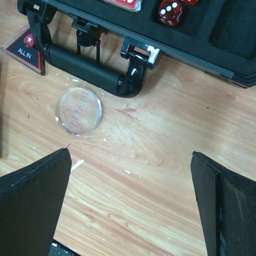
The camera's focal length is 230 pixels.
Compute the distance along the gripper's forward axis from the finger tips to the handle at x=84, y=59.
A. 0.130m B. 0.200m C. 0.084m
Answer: A. 0.130m
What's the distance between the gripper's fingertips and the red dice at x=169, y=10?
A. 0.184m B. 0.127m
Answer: B. 0.127m
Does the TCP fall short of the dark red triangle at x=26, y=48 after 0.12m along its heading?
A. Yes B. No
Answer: A. Yes
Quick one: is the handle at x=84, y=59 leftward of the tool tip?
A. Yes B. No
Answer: A. Yes
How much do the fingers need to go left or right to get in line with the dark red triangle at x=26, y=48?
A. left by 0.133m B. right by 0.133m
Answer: A. left by 0.133m
